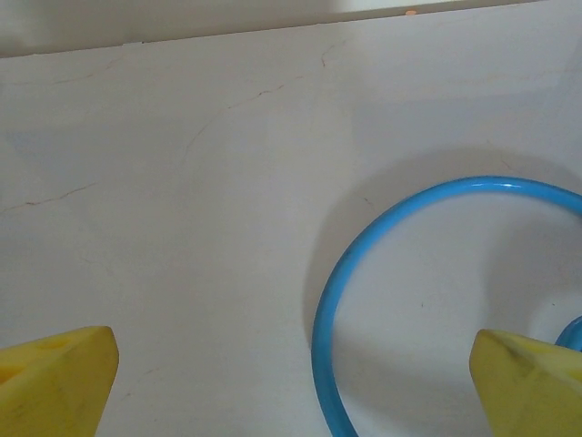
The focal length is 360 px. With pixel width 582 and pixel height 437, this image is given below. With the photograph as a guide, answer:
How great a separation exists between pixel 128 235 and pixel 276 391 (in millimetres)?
129

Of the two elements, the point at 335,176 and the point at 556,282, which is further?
the point at 335,176

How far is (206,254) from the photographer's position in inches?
7.91

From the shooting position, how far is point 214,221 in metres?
0.215

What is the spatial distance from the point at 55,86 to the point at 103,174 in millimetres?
167

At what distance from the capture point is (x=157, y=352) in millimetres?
168

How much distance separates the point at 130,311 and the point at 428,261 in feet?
0.511

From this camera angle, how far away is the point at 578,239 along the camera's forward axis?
0.587ft

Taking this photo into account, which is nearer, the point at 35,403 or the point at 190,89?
the point at 35,403

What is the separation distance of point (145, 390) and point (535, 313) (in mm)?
178

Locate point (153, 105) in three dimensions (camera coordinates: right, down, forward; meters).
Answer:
(-0.117, -0.097, 0.307)

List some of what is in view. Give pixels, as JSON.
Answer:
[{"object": "cable", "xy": [321, 355]}]

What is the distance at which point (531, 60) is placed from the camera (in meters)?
0.287

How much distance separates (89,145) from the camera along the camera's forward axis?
0.280 m

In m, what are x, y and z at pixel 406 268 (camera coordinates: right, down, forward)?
(0.060, 0.026, 0.181)

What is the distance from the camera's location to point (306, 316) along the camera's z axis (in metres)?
0.171

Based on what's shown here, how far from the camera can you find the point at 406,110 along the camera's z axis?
263 millimetres

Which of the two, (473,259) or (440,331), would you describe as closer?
(440,331)
